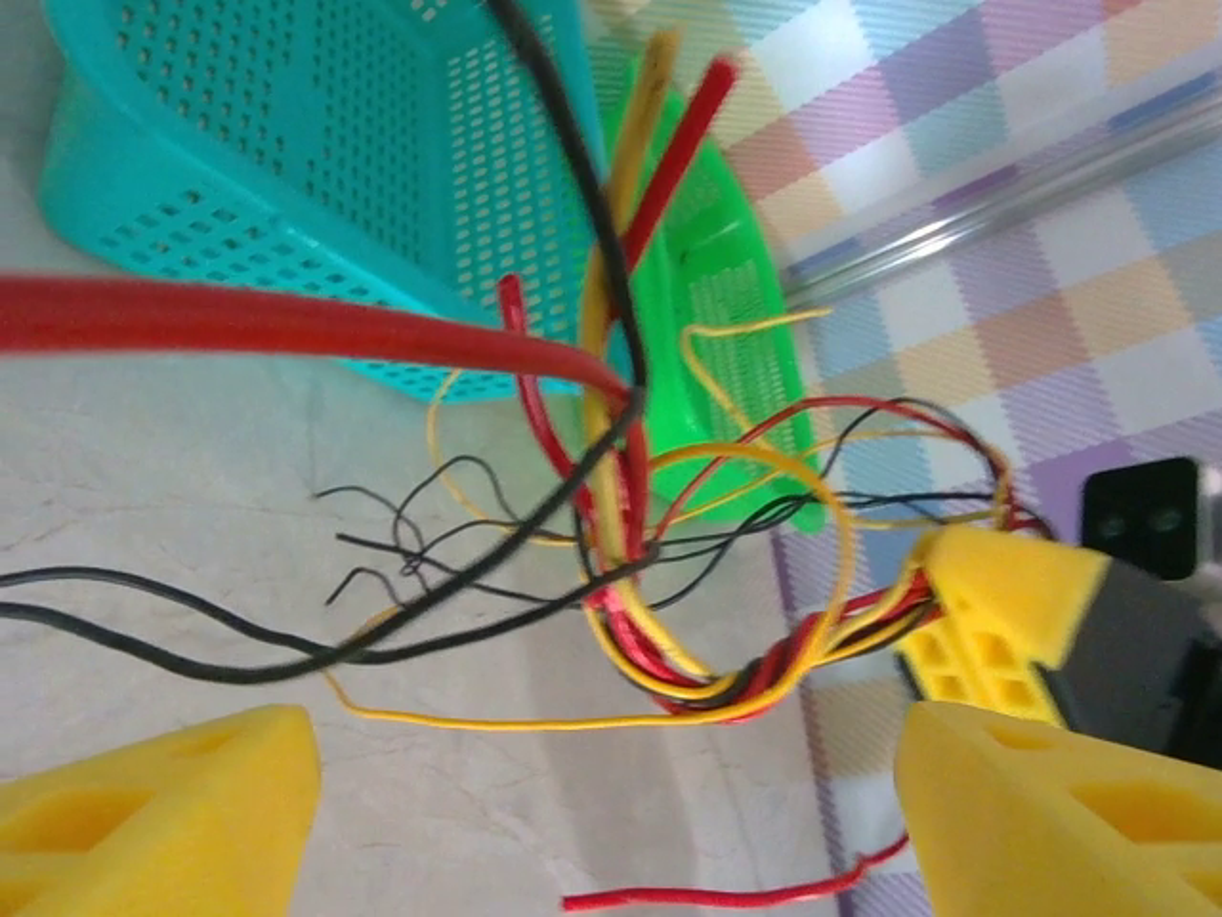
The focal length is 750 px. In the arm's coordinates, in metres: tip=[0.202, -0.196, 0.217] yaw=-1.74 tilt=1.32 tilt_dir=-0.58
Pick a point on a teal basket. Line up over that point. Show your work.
Teal basket: at (358, 151)
Where the gripper would land: left of the picture
Offset right in the picture ≈ 0.041 m
Offset up in the picture ≈ 0.354 m
Picture right, in the arm's axes = (cos(yaw), sin(yaw)) = (cos(-1.74), sin(-1.74)) = (-0.168, -0.986)
Picture up, in the arm's axes = (-sin(yaw), cos(yaw)) = (0.986, -0.168)
Move = offset right · picture right + offset up · picture up = 0.041 · (-0.168, -0.986) + 0.354 · (0.986, -0.168) = (0.342, -0.100) m
New position = tip + move = (0.202, -0.196) + (0.342, -0.100) = (0.544, -0.296) m
Length of the move = √(0.342² + (-0.100)²) = 0.356 m
Lined up before moving (within 0.02 m)? 0.356 ≥ 0.02, so no
